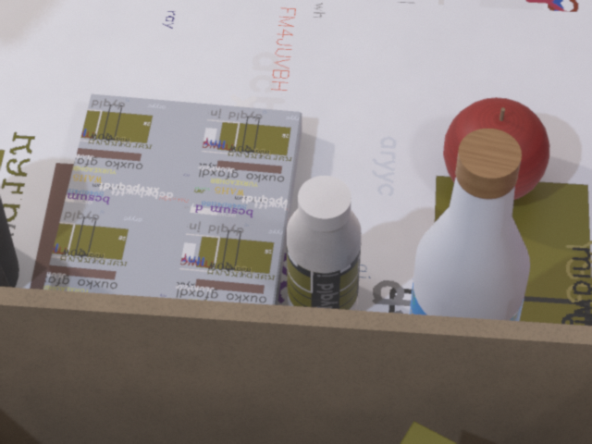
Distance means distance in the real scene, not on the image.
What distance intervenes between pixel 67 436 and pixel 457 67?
0.386 metres

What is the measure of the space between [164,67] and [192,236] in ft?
0.526

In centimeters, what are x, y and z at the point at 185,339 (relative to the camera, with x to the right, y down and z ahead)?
(-5.5, 5.9, 78.0)

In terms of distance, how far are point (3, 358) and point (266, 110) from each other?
293 millimetres

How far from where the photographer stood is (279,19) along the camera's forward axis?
1.103m

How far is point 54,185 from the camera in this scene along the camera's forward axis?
102.1 centimetres

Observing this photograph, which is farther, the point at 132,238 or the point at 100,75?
the point at 100,75

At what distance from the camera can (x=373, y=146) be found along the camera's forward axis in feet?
3.405

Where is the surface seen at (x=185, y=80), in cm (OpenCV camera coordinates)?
(-7.6, -9.8, 107.2)

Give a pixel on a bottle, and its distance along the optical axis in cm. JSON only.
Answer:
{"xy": [324, 247], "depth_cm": 88.7}

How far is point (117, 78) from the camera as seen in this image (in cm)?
107.3

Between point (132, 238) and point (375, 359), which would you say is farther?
point (132, 238)

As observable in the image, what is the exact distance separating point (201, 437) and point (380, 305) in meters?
0.160

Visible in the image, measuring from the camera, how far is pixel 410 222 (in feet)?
3.288

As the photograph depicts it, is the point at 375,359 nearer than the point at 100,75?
Yes

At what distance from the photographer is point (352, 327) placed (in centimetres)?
75.9

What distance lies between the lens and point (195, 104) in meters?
1.032

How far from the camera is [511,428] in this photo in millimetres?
829
